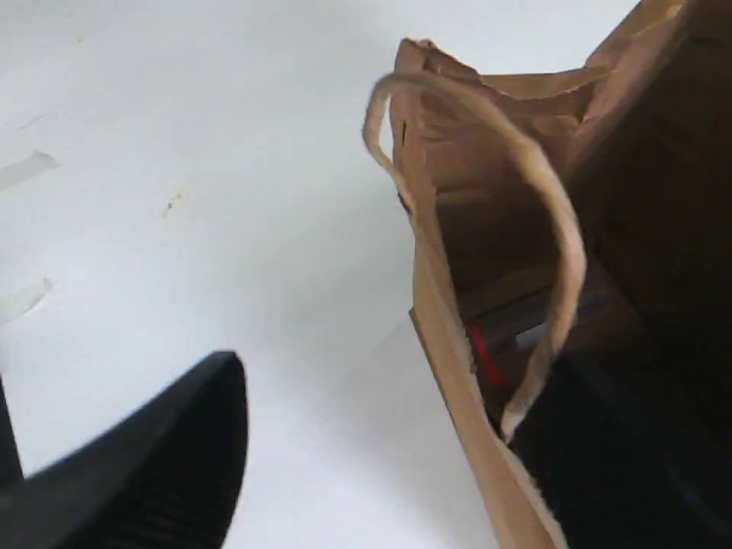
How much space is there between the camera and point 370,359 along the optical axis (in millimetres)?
468

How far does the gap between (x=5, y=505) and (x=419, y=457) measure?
15.11 inches

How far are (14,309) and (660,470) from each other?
1.688ft

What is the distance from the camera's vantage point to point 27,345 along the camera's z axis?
1.630ft

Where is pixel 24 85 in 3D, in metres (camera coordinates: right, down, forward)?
(-0.290, -0.161, 0.602)

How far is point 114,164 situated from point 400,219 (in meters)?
0.233

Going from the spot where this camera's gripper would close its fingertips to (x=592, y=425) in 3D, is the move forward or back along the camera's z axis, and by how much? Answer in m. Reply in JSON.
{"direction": "back", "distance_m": 0.025}

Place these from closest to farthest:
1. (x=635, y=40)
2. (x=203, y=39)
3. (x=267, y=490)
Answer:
(x=635, y=40), (x=267, y=490), (x=203, y=39)

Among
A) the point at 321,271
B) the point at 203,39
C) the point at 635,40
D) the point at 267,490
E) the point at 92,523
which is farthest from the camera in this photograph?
the point at 203,39

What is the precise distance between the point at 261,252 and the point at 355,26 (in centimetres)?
22.9

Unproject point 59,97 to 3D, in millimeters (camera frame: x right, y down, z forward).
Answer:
(-257, -149, 593)

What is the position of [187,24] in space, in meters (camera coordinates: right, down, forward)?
(-0.158, -0.222, 0.617)

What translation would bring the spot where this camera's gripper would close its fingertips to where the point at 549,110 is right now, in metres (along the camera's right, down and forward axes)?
(0.070, -0.090, 0.159)

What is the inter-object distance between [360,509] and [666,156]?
0.884 ft

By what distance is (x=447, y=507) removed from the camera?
0.424 metres

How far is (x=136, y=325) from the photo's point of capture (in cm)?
49.6

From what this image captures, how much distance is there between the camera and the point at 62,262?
52.3 cm

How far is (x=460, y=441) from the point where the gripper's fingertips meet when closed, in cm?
33.2

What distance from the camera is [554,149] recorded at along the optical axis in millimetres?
308

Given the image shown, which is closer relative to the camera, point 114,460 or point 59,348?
point 114,460

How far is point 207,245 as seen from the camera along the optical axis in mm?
518

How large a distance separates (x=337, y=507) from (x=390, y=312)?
129 millimetres

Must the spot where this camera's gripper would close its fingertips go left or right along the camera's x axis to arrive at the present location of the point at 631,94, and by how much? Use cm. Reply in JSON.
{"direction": "right", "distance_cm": 11.7}

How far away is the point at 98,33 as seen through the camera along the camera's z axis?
622mm

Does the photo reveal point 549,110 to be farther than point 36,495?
Yes

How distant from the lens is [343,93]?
1.863 ft
